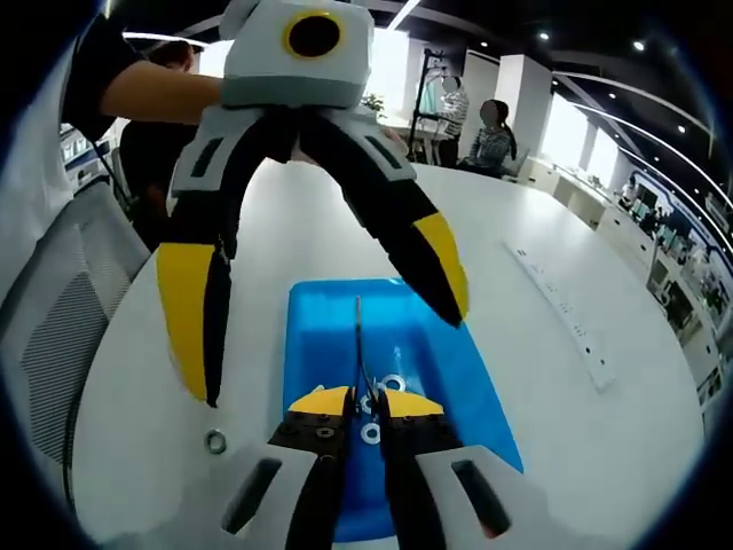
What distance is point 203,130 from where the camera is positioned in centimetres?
7.4

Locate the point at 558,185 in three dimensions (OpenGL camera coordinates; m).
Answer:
(2.224, 1.118, -2.019)

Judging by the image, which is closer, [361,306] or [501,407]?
[501,407]

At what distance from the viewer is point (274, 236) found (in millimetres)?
312

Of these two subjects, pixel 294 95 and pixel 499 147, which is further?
pixel 499 147

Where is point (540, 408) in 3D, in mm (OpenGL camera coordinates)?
(156, -116, -156)

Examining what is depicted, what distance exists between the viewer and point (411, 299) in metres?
0.199

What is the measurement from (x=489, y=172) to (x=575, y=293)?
1.839 m

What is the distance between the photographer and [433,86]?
1306mm

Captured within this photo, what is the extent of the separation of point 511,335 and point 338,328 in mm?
180

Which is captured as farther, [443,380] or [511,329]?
[511,329]

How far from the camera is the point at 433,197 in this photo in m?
0.479

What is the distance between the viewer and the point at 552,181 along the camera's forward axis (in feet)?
6.865

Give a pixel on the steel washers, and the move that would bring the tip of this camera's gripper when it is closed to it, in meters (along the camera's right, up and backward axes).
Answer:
(393, 382), offset (0.015, -0.016, -0.049)

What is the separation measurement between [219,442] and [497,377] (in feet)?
0.765

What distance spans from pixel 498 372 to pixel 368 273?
0.572 feet

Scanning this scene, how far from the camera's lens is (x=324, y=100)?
0.330 ft

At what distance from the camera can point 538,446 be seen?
12.9 centimetres
